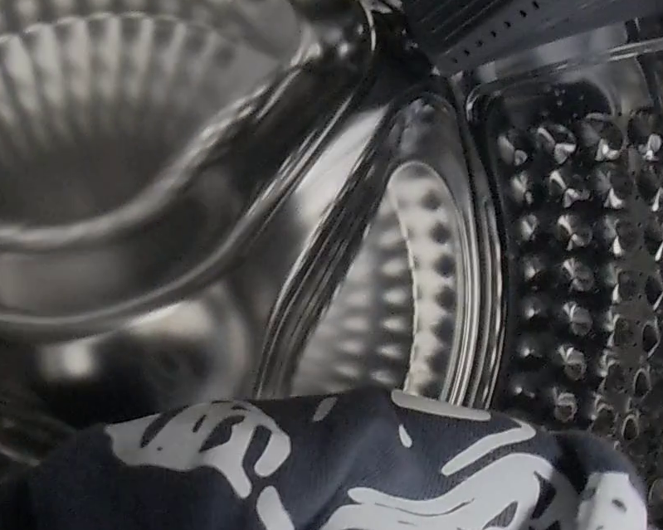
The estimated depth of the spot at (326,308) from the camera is 24 centimeters.
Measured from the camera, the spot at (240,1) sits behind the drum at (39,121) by 6 centimeters.
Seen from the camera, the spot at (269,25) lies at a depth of 23 centimeters.
